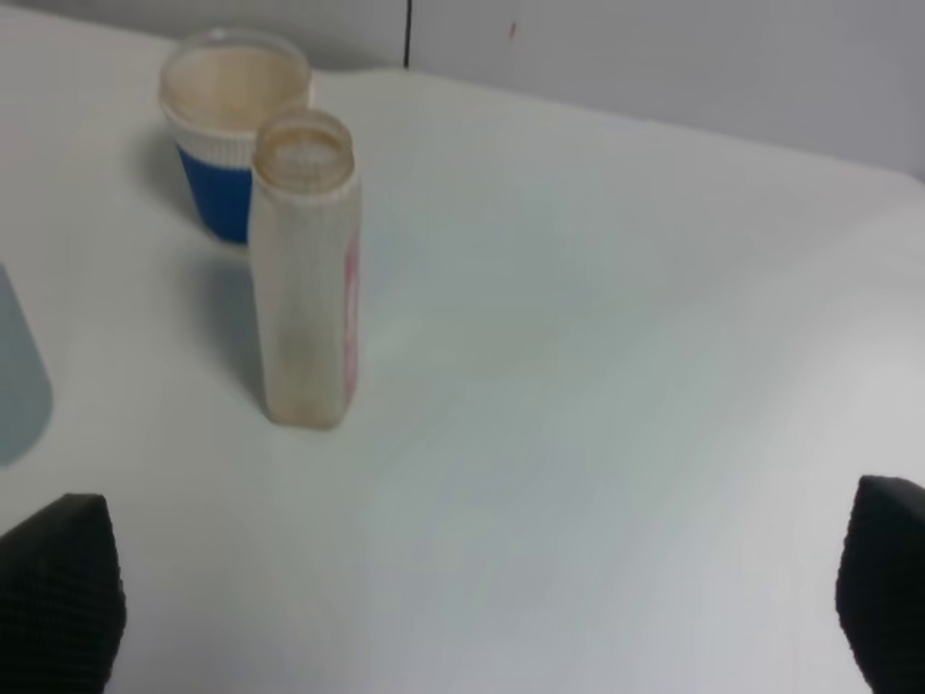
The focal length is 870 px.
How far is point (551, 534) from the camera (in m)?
0.410
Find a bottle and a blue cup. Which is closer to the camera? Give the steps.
Bottle: at (307, 206), depth: about 32.8 cm
Blue cup: at (226, 78), depth: about 47.4 cm
Compare the depths: 32.8 < 47.4
Answer: bottle
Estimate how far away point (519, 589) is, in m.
0.390
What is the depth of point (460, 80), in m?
0.641
